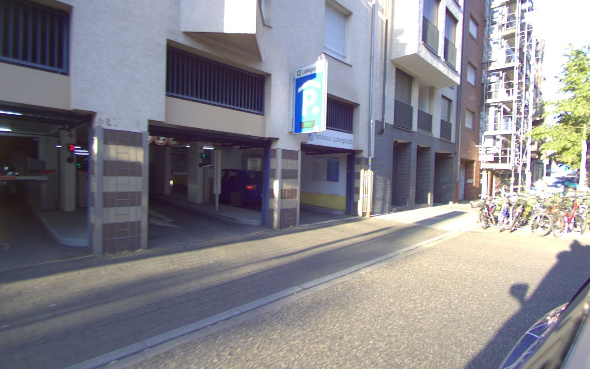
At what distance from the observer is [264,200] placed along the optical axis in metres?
8.20

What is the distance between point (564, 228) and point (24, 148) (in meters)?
28.1

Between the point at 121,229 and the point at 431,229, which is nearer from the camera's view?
the point at 121,229

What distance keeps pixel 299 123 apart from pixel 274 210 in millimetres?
2229

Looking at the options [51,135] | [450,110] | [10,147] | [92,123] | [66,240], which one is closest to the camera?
[92,123]

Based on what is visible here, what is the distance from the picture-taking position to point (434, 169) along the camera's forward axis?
588 inches

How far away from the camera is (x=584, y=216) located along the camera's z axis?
8.69 m

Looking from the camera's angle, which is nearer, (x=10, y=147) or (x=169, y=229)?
(x=169, y=229)

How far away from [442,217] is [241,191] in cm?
732

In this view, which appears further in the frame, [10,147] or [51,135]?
[10,147]

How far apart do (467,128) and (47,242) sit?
20.2 metres

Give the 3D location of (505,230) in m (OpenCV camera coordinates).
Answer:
(6.09, 1.36, 8.65)

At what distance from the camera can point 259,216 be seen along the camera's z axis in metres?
8.87

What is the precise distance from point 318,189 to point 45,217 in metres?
8.67

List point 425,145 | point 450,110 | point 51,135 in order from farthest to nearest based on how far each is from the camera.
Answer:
1. point 450,110
2. point 425,145
3. point 51,135

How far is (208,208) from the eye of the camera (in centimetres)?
1008

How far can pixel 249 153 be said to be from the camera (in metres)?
15.4

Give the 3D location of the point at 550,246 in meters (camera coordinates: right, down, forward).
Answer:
(5.73, 1.39, 6.73)

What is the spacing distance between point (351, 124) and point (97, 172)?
7738mm

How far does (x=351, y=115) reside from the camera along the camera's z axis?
10.4 metres

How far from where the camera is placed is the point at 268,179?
8031 mm

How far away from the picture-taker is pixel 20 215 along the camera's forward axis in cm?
829

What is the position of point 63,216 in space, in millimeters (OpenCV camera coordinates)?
(-5768, 870, 7744)
